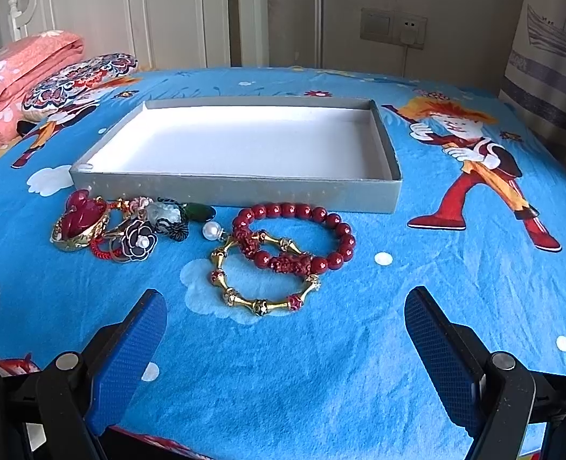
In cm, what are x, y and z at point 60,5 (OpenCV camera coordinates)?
(-98.8, -95.6, 95.5)

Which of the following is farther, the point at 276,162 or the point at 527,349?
the point at 276,162

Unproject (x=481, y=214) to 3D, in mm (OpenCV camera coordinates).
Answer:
(175, -11, 257)

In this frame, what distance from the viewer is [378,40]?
29.99 inches

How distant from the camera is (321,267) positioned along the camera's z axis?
0.676ft

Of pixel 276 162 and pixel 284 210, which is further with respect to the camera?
pixel 276 162

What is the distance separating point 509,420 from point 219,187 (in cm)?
24.1

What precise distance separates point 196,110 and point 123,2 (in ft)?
3.05

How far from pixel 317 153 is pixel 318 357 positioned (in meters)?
0.21

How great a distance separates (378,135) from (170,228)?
22.6cm

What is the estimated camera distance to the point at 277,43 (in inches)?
34.24

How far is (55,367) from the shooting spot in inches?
2.55

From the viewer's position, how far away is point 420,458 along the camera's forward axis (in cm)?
12.5

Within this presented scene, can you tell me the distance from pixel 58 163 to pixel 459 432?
467mm

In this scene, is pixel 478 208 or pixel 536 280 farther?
pixel 478 208

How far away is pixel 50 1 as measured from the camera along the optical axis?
954mm

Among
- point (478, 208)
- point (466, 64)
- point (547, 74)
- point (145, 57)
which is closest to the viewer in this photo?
point (478, 208)

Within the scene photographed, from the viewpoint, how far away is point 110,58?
78.8cm

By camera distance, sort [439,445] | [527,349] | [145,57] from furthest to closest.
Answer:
[145,57]
[527,349]
[439,445]

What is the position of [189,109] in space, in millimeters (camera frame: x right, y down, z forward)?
(-119, -151, 390)

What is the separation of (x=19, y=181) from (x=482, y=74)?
1.01 meters

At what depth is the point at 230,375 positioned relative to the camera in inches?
6.56

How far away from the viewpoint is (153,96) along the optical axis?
0.49m
